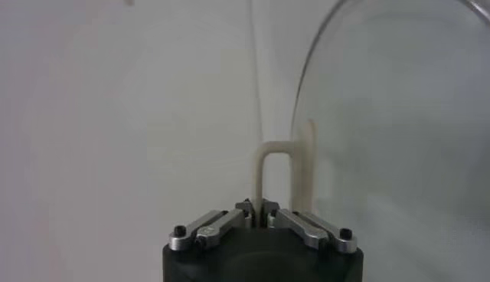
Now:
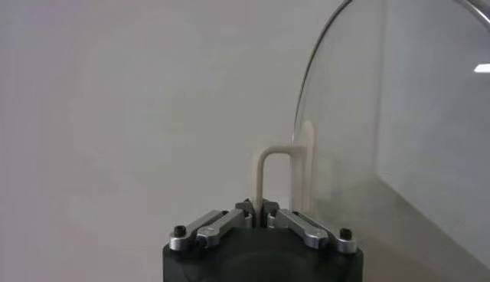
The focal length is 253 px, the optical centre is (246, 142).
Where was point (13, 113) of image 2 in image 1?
out of view
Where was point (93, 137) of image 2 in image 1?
out of view
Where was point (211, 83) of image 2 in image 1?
[78, 127]
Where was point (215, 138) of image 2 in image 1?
[86, 187]
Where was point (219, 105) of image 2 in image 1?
[88, 150]
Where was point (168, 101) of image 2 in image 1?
[25, 148]
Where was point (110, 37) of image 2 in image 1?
out of view
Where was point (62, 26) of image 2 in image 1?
out of view
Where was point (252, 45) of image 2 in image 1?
[121, 87]
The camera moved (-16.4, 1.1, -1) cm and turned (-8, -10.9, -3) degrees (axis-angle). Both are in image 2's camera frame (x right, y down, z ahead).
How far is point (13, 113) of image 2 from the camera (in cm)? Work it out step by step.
Same point in image 1: out of view, so can't triangulate
Estimated depth: about 60.6 cm
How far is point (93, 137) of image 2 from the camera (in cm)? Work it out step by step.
Same point in image 1: out of view, so can't triangulate
Estimated depth: about 62.3 cm
